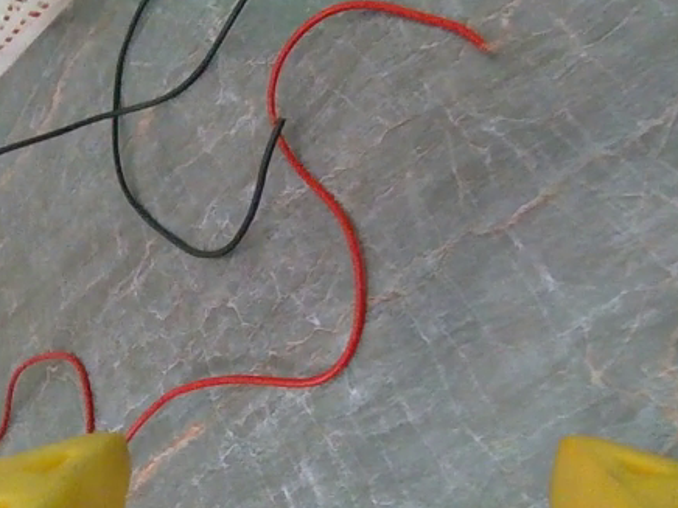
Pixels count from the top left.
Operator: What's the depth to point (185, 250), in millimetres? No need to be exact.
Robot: 283 millimeters.
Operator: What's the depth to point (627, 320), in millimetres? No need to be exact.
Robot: 165 millimeters.
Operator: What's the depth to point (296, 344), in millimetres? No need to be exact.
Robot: 236 millimeters.
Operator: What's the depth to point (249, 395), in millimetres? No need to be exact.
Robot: 247 millimeters.
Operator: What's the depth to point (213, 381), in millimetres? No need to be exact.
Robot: 258 millimeters.
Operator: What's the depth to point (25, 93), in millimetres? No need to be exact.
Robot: 430 millimeters.
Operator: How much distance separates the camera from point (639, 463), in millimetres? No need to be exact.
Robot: 81 millimeters.
